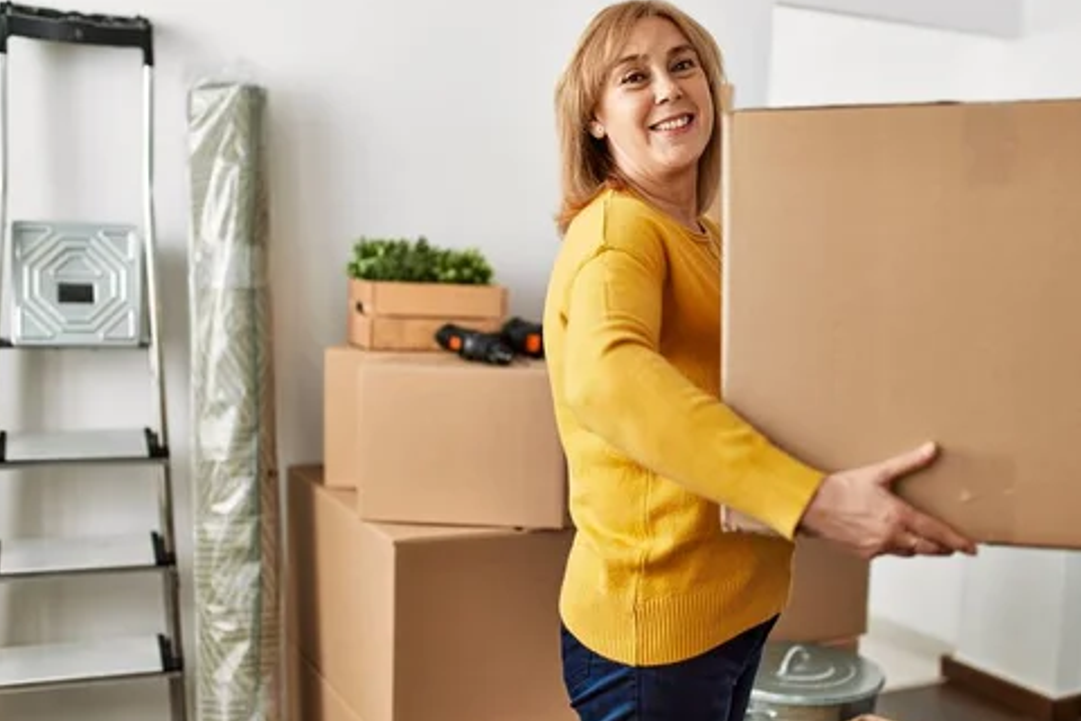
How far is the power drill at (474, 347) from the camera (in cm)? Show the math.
Opposite edges: (434, 337), (514, 352)
Real size ≈ 14.9 cm
Size in the image = √((514 - 434)² + (352 - 337)²) = 81 px
Focal length ≈ 1300 px
Depth = focal length × real size / size in the image = 1300 × 14.9 / 81 = 239.1 cm
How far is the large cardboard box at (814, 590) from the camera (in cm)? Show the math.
Opposite edges: (818, 540), (818, 641)
Real size ≈ 21.4 cm
Size in the image = 641 - 540 = 101 px
Depth = focal length × real size / size in the image = 1300 × 21.4 / 101 = 275.4 cm
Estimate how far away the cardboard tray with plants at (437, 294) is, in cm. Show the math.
Opposite edges: (347, 296), (507, 296)
Real size ≈ 31.9 cm
Size in the image = 507 - 347 = 160 px
Depth = focal length × real size / size in the image = 1300 × 31.9 / 160 = 259.2 cm
